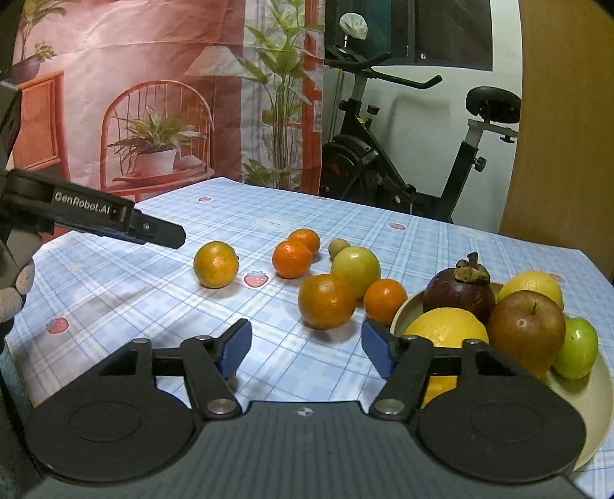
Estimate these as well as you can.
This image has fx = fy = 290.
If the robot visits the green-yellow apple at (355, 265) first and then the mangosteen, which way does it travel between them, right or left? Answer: right
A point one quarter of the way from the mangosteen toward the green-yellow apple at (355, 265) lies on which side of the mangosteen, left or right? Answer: left
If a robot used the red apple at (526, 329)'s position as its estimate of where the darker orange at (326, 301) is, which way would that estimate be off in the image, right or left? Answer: right
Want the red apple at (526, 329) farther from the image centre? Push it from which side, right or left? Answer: left
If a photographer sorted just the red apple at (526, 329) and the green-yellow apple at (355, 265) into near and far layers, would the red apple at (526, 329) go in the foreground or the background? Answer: the foreground
